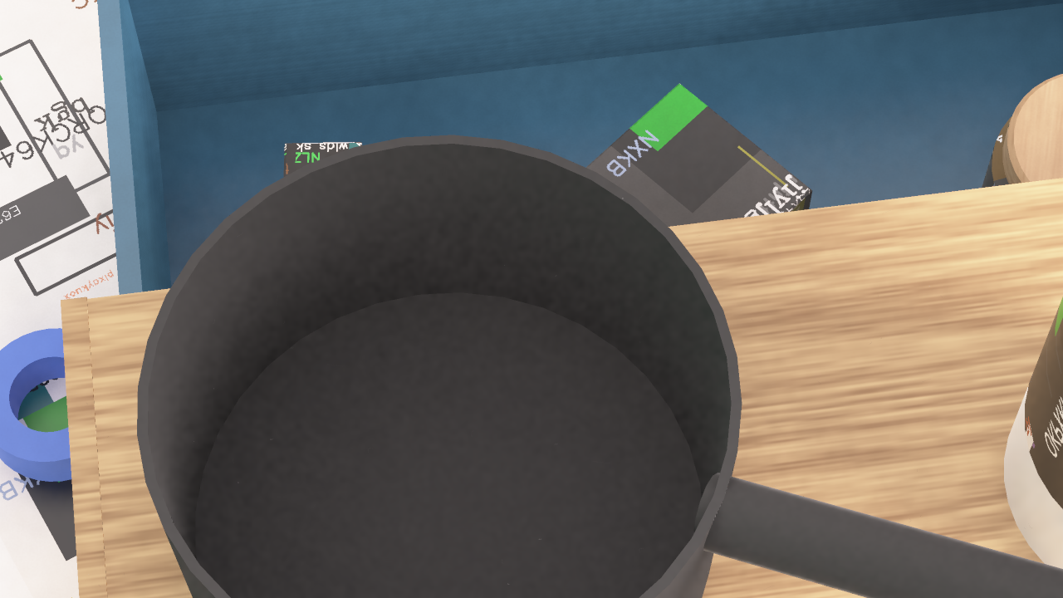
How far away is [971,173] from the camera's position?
105.1 cm

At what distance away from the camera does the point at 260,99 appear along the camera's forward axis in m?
1.068

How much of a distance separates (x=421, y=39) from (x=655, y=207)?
14.8 centimetres

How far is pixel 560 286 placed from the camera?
0.828 meters

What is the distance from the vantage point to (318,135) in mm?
1060

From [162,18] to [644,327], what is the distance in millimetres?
290

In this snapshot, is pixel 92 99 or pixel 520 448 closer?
pixel 520 448

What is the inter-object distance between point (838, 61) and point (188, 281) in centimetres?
40.8

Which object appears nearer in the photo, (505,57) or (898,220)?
(898,220)

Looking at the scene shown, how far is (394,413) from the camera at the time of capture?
0.828 meters

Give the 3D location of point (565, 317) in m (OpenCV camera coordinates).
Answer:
(0.011, 0.006, 0.844)

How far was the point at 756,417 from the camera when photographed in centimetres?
83.2

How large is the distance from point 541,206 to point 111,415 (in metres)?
0.158

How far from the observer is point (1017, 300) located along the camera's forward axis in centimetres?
85.1

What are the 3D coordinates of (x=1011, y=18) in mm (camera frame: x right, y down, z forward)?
(200, -117, 1085)

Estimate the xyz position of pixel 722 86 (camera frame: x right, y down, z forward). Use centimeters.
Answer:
(7.8, -8.7, 107.0)

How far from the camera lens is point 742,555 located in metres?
0.717

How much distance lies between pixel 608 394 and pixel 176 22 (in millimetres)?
279

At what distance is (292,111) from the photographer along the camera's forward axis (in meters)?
1.065

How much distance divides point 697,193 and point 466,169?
7.50 inches
